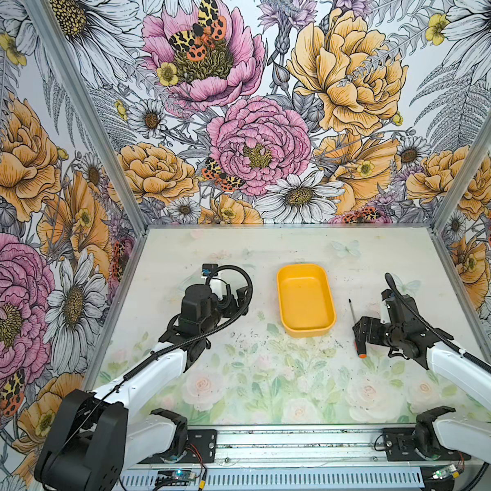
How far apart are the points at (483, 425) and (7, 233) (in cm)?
100.6
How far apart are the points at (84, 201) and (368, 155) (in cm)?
89.8
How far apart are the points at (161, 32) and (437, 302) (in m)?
1.114
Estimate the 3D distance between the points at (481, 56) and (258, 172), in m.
0.704
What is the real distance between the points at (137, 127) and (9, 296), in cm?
58.7
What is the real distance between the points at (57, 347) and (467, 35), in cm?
131.5
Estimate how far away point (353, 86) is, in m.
0.881
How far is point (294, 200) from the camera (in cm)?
119.0
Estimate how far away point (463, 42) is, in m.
0.801
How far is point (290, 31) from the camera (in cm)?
78.5
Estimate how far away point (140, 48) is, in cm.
80.3
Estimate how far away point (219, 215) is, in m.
1.245
